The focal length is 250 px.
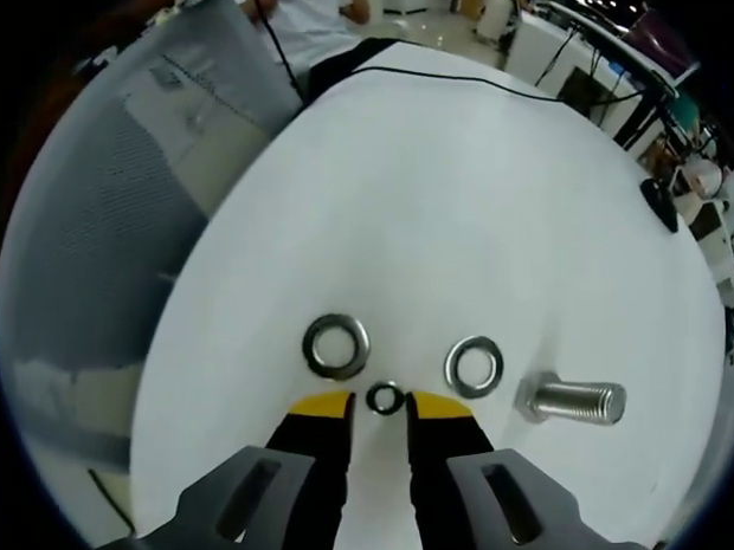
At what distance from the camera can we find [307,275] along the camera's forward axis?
14.2 cm

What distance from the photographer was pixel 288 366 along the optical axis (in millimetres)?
125

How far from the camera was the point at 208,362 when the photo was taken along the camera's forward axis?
0.13 meters

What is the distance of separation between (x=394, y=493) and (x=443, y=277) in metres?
0.13

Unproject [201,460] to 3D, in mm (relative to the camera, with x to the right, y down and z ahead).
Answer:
(-110, 121, 104)

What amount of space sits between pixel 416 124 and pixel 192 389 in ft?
0.85

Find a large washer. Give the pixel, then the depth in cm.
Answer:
(335, 344), 12.8 cm

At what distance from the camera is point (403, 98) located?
0.644 feet

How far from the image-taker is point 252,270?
144mm

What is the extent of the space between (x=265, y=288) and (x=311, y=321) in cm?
3.5

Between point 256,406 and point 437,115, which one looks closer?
point 256,406

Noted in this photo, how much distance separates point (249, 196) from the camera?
0.535 feet

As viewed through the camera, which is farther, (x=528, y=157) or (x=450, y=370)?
(x=528, y=157)

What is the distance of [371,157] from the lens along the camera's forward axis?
0.17 m

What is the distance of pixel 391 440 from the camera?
11.1cm

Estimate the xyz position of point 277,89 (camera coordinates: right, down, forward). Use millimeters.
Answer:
(-85, -176, 178)

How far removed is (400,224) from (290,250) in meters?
0.07

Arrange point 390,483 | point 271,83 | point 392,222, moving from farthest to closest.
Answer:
point 271,83 > point 392,222 > point 390,483
